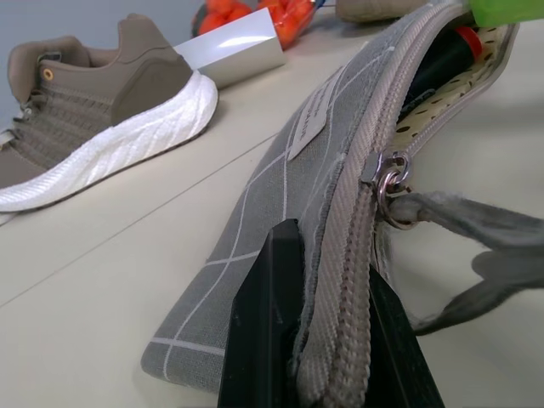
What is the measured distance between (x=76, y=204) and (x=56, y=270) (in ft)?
0.305

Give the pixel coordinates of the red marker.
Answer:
(443, 55)

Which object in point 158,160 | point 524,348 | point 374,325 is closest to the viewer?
point 374,325

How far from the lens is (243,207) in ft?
0.485

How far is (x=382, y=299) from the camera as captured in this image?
6.4 centimetres

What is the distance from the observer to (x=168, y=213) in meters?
0.222

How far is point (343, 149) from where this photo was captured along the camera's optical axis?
8.1cm

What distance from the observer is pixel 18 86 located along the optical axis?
260 mm

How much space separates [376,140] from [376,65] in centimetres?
4.2

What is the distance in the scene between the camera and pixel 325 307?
0.060 meters

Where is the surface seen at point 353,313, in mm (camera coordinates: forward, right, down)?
(59, 14, 19)

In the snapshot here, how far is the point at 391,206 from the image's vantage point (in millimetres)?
75

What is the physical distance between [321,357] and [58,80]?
310 millimetres

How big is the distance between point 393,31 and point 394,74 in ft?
0.108

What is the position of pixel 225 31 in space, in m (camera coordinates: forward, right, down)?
(0.341, -0.047, -0.177)

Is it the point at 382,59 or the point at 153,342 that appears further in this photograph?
the point at 153,342

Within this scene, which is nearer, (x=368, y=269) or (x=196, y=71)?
(x=368, y=269)

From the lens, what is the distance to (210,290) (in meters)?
0.126
